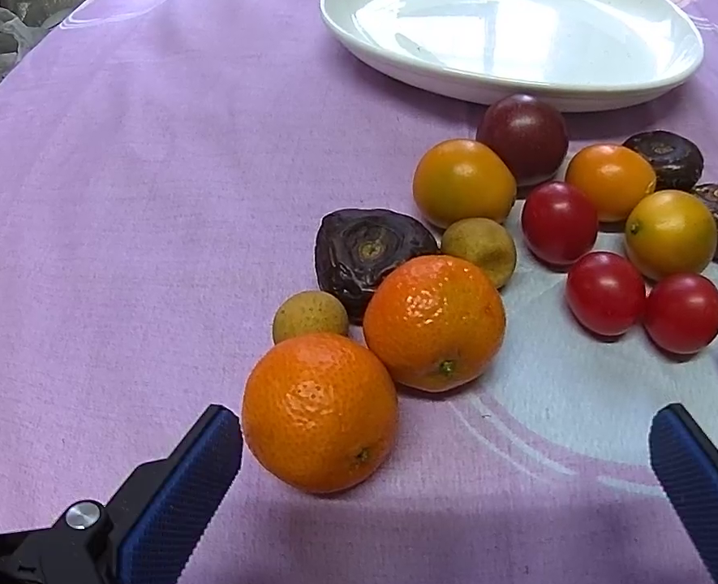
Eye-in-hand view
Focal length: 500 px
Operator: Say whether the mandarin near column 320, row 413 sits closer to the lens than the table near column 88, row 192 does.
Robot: yes
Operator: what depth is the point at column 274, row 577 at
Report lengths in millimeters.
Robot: 132 mm
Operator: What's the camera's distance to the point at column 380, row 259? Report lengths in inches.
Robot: 6.7 in
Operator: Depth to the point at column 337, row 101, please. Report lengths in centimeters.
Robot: 26.3 cm
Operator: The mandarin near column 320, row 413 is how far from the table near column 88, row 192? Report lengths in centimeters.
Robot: 20.2 cm
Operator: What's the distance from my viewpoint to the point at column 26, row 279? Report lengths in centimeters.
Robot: 21.2 cm
